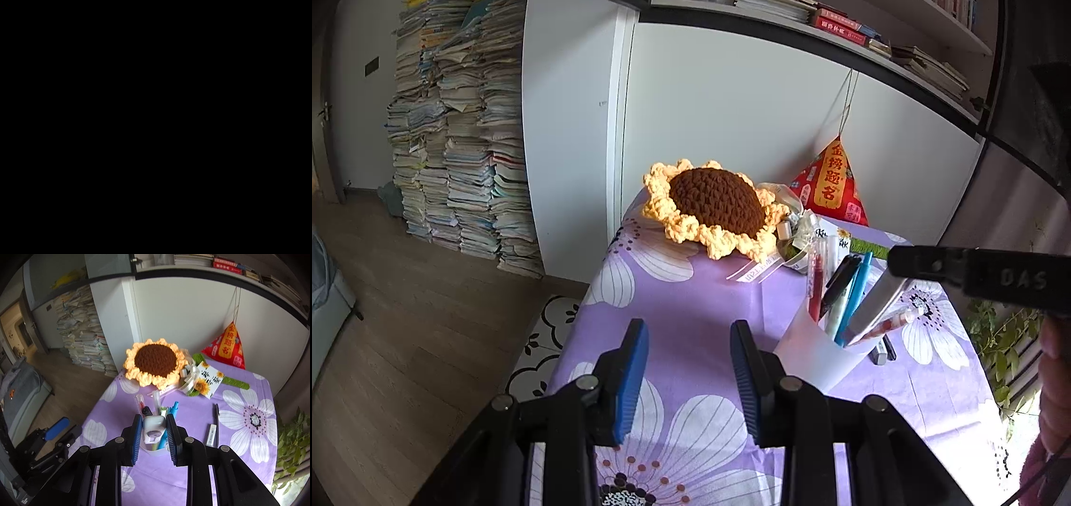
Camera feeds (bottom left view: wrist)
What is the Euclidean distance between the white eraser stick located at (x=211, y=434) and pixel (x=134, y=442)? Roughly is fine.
Around 23 cm
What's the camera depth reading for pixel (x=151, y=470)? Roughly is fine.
Around 21 cm
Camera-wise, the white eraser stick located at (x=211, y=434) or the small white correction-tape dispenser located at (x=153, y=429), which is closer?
The small white correction-tape dispenser
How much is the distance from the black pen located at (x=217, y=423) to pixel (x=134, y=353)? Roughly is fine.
Around 33 cm
